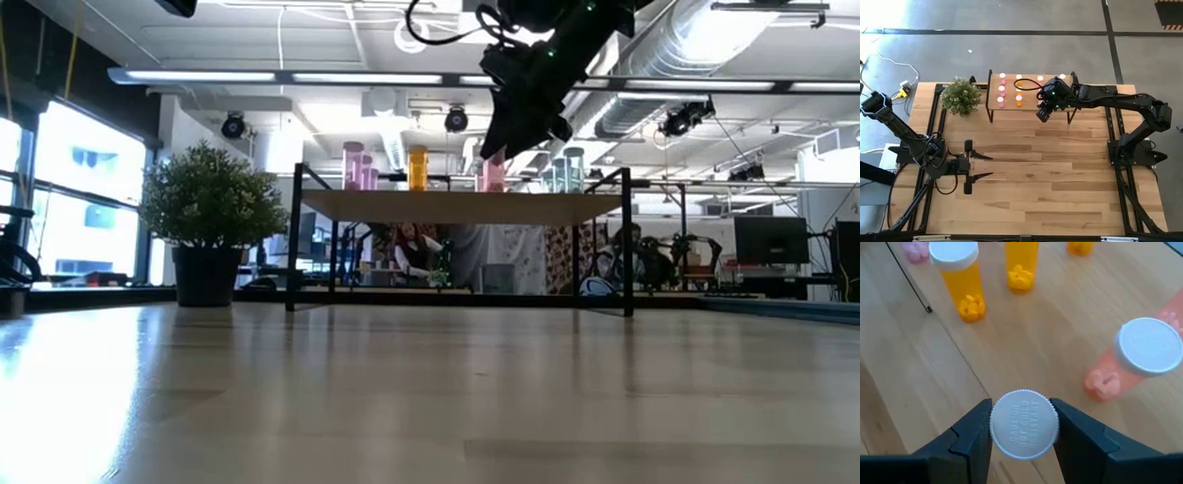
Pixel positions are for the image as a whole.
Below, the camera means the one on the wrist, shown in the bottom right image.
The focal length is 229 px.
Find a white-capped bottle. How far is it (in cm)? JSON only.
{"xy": [1024, 423], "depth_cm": 8.5}
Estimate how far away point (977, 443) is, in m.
0.069
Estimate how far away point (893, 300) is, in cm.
36.9
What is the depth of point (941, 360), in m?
0.328
